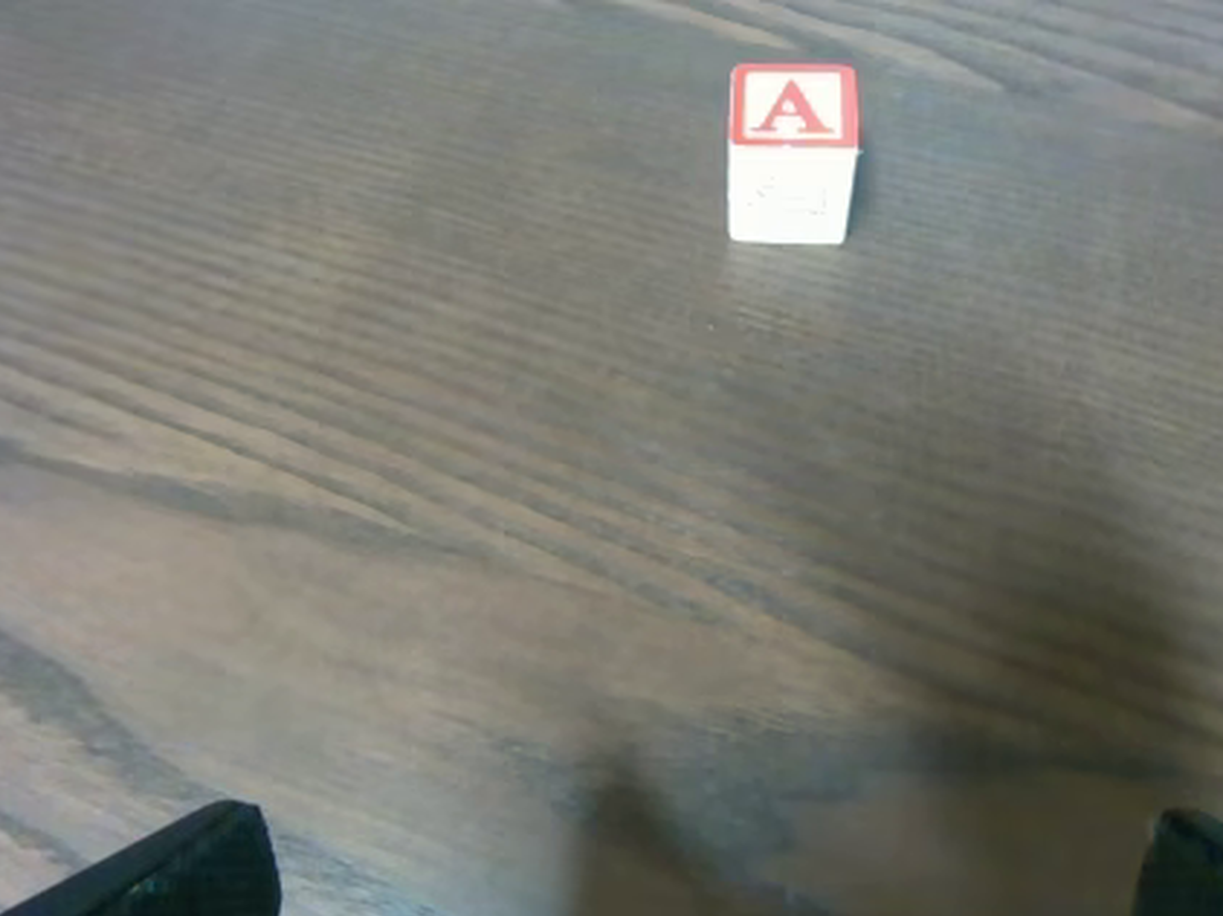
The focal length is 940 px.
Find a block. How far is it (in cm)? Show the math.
Location: (789, 100)
Edge pixels: (794, 65), (794, 242)
Size in the image = 242 - 65 = 177 px
Actual size: about 4.1 cm
Depth = focal length * actual size / size in the image = 940 * 4.1 / 177 = 21.8 cm
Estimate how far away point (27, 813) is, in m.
0.180
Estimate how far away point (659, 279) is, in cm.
23.7
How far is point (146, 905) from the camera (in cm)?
7.5
